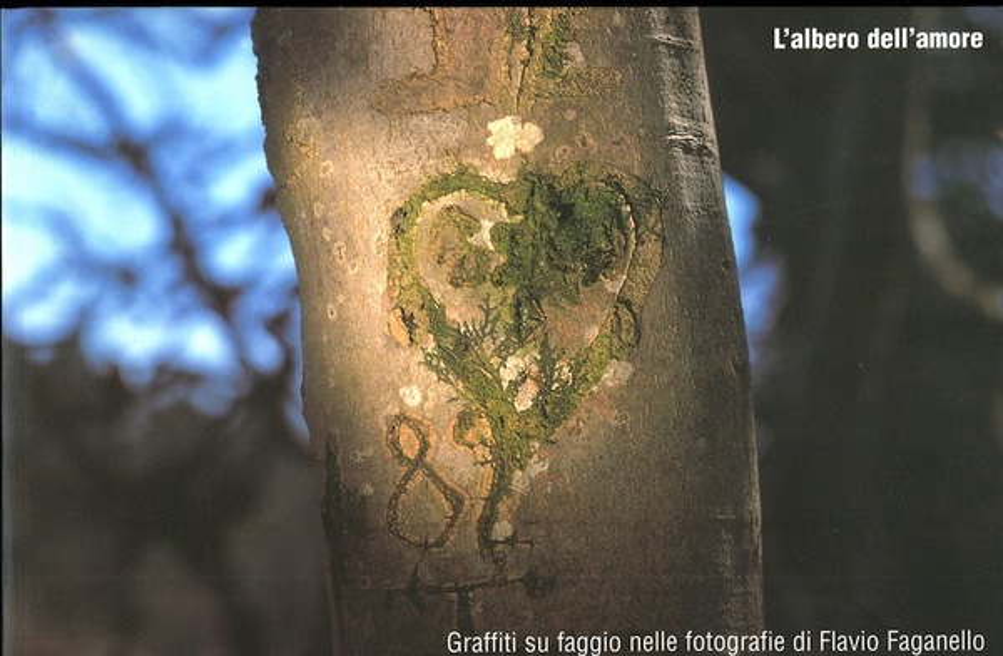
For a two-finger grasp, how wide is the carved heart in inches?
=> 5.7 inches.
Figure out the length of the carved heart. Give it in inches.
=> 8.5 inches.
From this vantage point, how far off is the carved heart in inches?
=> 37.1 inches.
